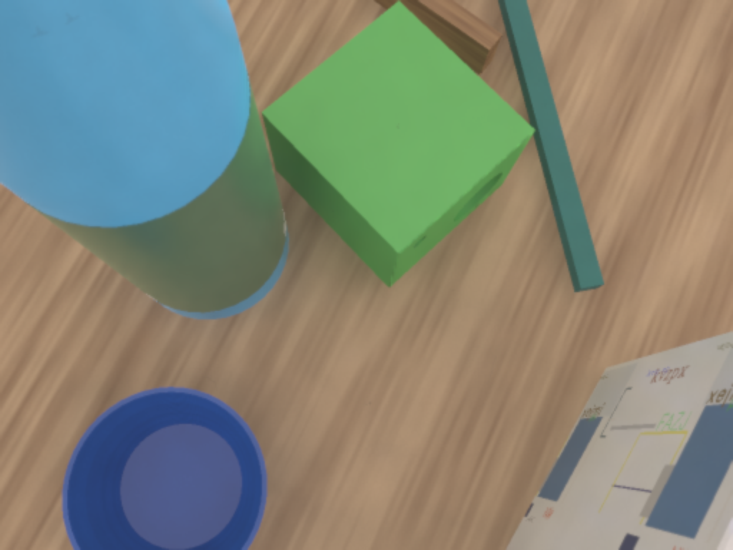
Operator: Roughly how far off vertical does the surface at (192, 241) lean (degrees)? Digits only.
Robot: 0
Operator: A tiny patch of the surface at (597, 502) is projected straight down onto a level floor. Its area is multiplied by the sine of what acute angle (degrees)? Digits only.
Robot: 0
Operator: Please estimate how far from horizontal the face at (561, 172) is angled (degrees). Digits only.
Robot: 0
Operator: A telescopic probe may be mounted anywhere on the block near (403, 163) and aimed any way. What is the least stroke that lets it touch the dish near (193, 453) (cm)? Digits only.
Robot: 7.2
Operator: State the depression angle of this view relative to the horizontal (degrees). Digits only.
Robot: 76
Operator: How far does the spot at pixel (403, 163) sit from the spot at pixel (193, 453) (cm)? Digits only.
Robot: 12.8
